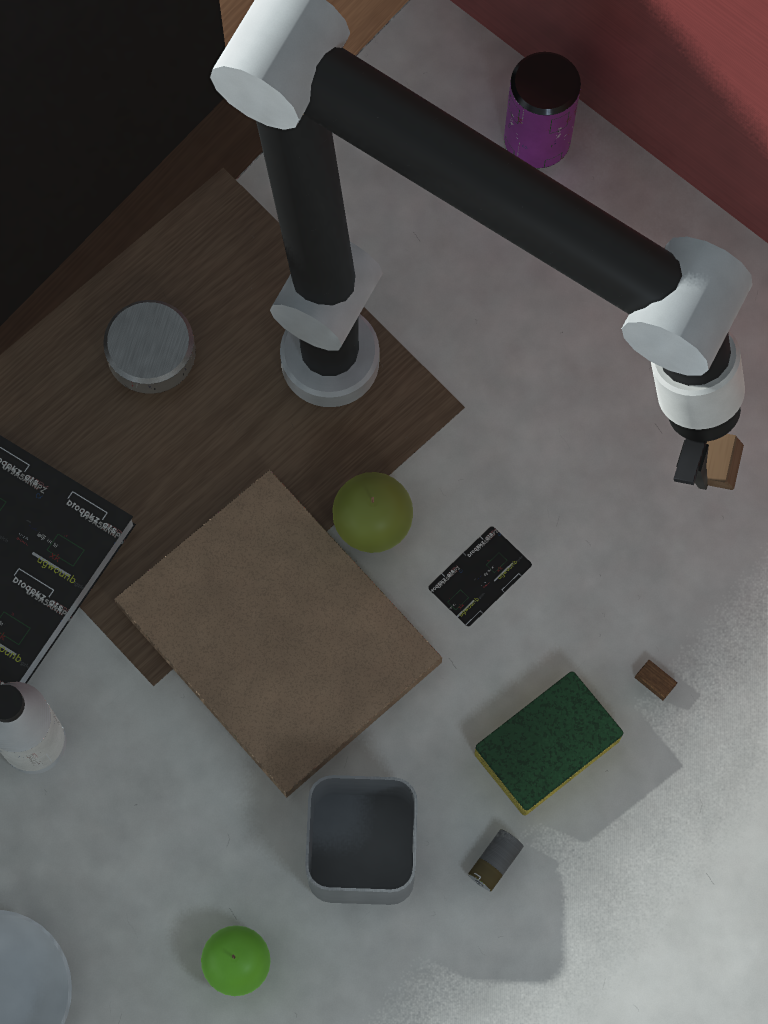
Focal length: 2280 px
is the camera less than 2.9 metres away from pixel 631,912
A) No
B) Yes
Answer:
B
Report the depth value at the box at 278,632.
A) 3.2 metres
B) 0.9 metres
C) 1.4 metres
D) 2.1 metres
Answer:
D
From where this photo was taken, how far away is the block at 656,680?
A) 4.1 metres
B) 2.1 metres
C) 8.0 metres
Answer:
B
Please tell me the depth of the sponge at 548,743 as seen from the camera.
A) 1.0 metres
B) 4.1 metres
C) 2.0 metres
D) 0.5 metres
Answer:
C
Is the can at 542,108 less than 5 metres away from where the picture was taken?
A) Yes
B) No
Answer:
A
Of pixel 658,502 and pixel 47,249, which is a longer way from the camera?
A) pixel 658,502
B) pixel 47,249
Answer:
B
